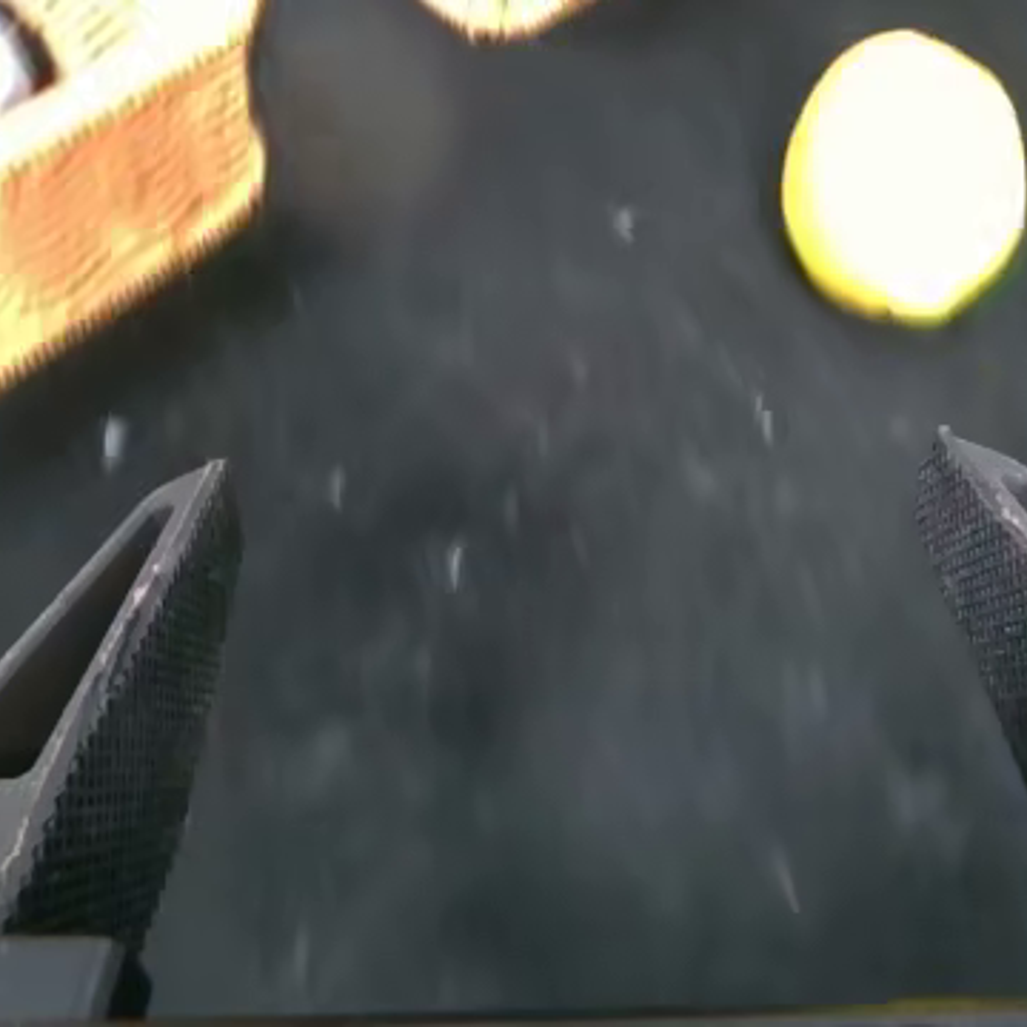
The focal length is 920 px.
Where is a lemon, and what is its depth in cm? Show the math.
Location: (905, 175)
Endpoints: (845, 306), (969, 58)
Span in pixels = √((969 - 845)² + (306 - 58)²) = 277 px
Real span ≈ 8.0 cm
Distance from the camera = focal length × real span / span in pixels = 920 × 8.0 / 277 = 26.6 cm
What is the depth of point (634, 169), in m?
0.292
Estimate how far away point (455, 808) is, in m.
0.216
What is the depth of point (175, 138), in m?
0.215
